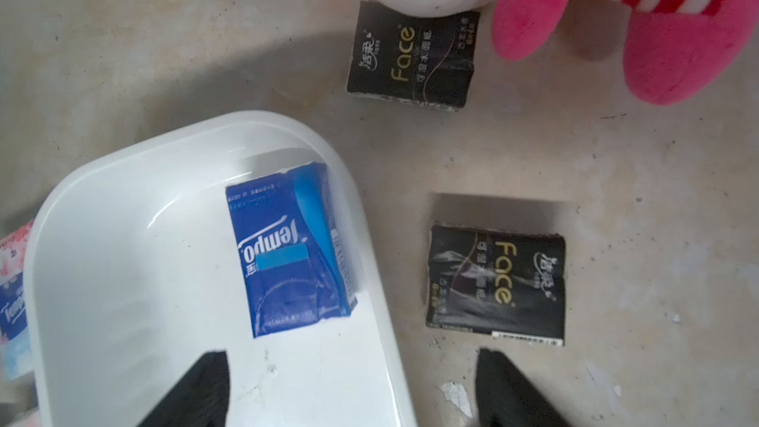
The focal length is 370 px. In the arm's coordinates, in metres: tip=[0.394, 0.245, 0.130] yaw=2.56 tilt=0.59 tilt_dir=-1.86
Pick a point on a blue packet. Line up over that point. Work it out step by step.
Blue packet: at (292, 261)
Where the gripper would land: (377, 283)
Error right in the image ≈ -0.038 m
Error up in the image ≈ 0.014 m
Image right, in the arm's axes = (cos(yaw), sin(yaw)) = (cos(2.56), sin(2.56)) = (-0.836, 0.549)
Image up, in the arm's axes = (-sin(yaw), cos(yaw)) = (-0.549, -0.836)
Move = error right × image right + error up × image up = -0.038 × (-0.836, 0.549) + 0.014 × (-0.549, -0.836) = (0.024, -0.033) m
New position = tip + move = (0.394, 0.245) + (0.024, -0.033) = (0.418, 0.212) m
Distance to move = √(0.024² + (-0.033)²) = 0.041 m
Lined up before moving (within 0.02 m)? 0.041 ≥ 0.02, so no
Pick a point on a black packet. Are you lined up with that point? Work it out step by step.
Black packet: at (410, 63)
Where the gripper would land: (377, 283)
Error right in the image ≈ 0.020 m
Error up in the image ≈ 0.106 m
Image right, in the arm's axes = (cos(yaw), sin(yaw)) = (cos(2.56), sin(2.56)) = (-0.836, 0.549)
Image up, in the arm's axes = (-sin(yaw), cos(yaw)) = (-0.549, -0.836)
Move = error right × image right + error up × image up = 0.020 × (-0.836, 0.549) + 0.106 × (-0.549, -0.836) = (-0.075, -0.078) m
New position = tip + move = (0.394, 0.245) + (-0.075, -0.078) = (0.319, 0.167) m
Distance to move = √((-0.075)² + (-0.078)²) = 0.108 m
Lined up (within 0.02 m)? 0.108 ≥ 0.02, so no
